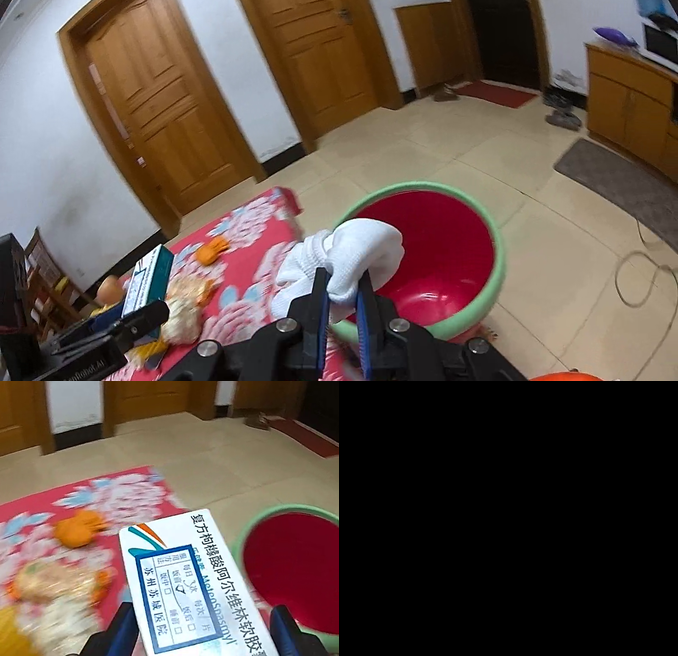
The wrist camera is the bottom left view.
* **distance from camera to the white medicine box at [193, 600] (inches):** 4.2
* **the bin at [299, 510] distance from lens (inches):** 15.5
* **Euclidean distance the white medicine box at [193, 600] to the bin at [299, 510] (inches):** 13.8
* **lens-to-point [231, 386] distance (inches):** 83.6
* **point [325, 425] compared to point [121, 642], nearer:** point [121, 642]
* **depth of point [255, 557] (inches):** 15.7
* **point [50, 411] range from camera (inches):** 60.5
